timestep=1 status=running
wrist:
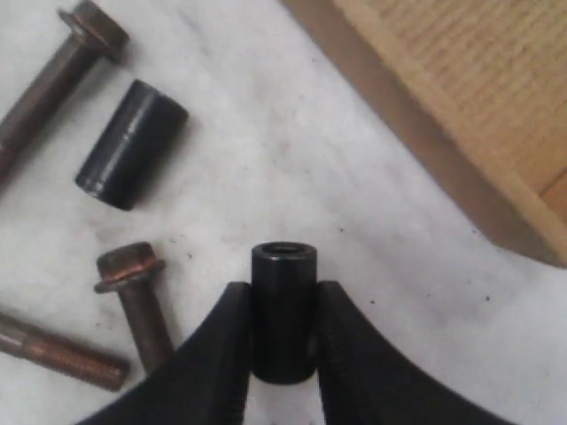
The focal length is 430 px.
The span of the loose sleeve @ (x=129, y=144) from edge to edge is 1.6 cm.
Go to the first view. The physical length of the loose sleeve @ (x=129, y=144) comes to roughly 3.3 cm.
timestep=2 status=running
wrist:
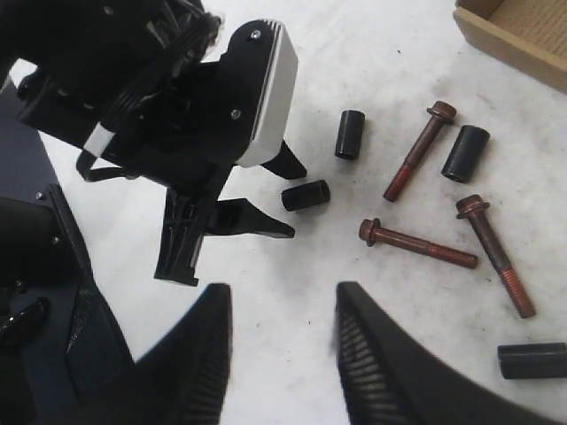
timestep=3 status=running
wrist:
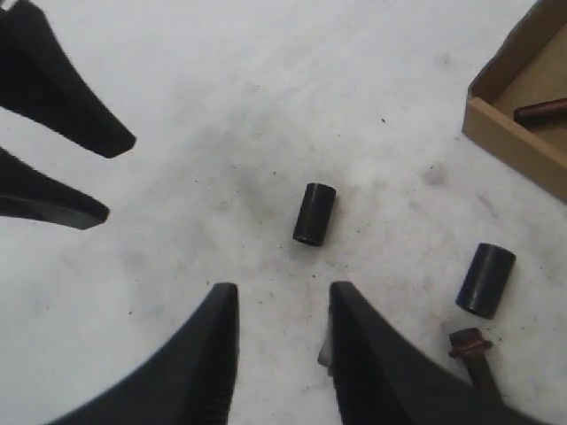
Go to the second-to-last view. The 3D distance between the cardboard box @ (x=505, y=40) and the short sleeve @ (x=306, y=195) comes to 15.9 cm.
